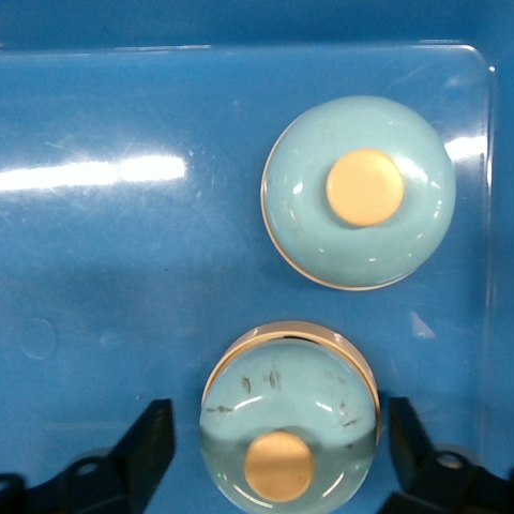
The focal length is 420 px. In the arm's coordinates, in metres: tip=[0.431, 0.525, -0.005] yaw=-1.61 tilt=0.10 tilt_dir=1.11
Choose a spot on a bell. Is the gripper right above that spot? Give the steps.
Bell: pixel (289, 412)
Going straight down, the gripper lands at: (280, 409)
Offset right in the image ≈ 0.010 m
Offset up in the image ≈ 0.019 m
Image right, in the arm's axes = (cos(yaw), sin(yaw)) = (cos(-1.61), sin(-1.61)) = (-0.039, -0.999)
Image up, in the arm's axes = (-sin(yaw), cos(yaw)) = (0.999, -0.039)
Move = offset right × image right + offset up × image up = 0.010 × (-0.039, -0.999) + 0.019 × (0.999, -0.039) = (0.019, -0.011) m
New position = tip + move = (0.431, 0.525) + (0.019, -0.011) = (0.450, 0.514) m
Distance to move = √(0.019² + (-0.011)²) = 0.022 m
Lined up (within 0.02 m)? 0.022 ≥ 0.02, so no
